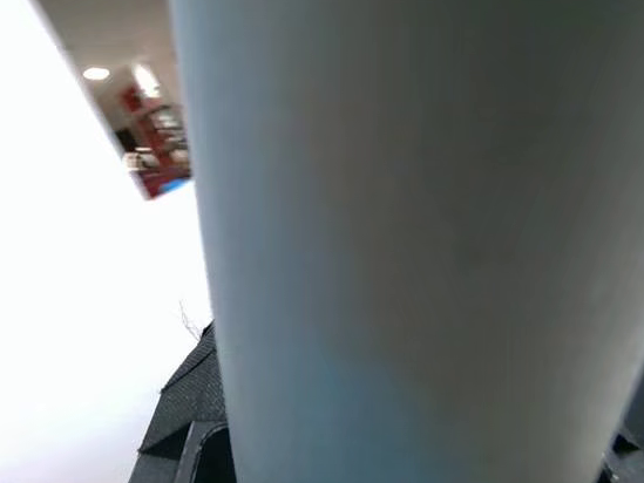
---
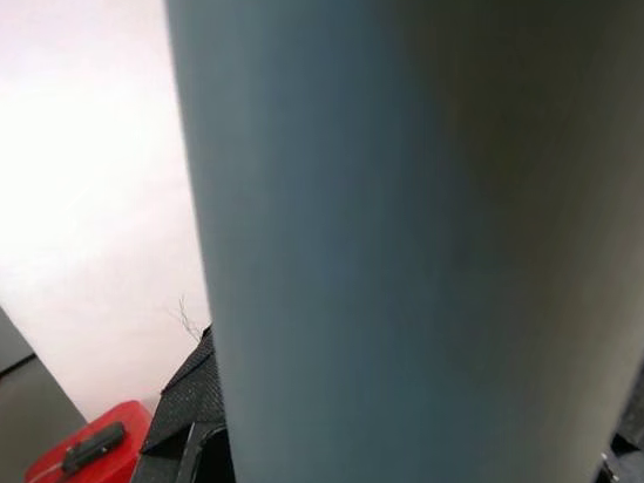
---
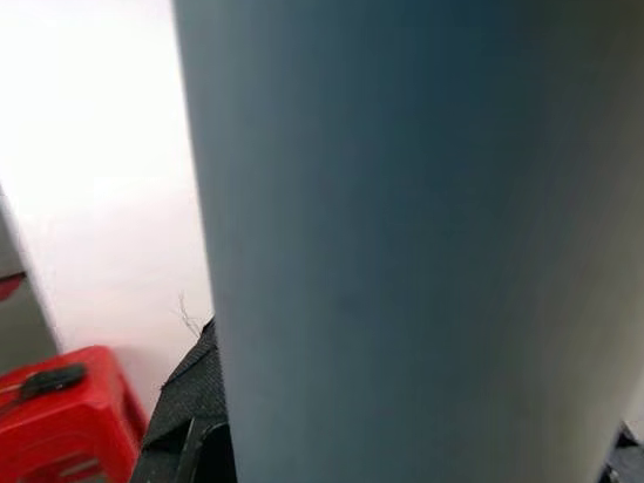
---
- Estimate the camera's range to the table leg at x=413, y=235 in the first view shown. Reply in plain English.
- The z-distance from the camera to the table leg at x=413, y=235 in the first view shown is 4.1 centimetres.
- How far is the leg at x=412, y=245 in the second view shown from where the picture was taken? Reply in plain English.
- The photo places the leg at x=412, y=245 in the second view shown at a depth of 4.2 centimetres.
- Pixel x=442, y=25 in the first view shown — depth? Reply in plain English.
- Looking through the camera, pixel x=442, y=25 in the first view shown is about 3.6 centimetres away.
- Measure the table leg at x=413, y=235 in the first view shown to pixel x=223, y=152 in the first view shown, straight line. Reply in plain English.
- The table leg at x=413, y=235 in the first view shown and pixel x=223, y=152 in the first view shown are 2.0 centimetres apart.
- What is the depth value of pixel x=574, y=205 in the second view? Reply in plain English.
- As far as I can tell, pixel x=574, y=205 in the second view is 4.1 centimetres from the camera.
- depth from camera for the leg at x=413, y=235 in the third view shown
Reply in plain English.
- The leg at x=413, y=235 in the third view shown appears at a camera distance of 4.6 centimetres.
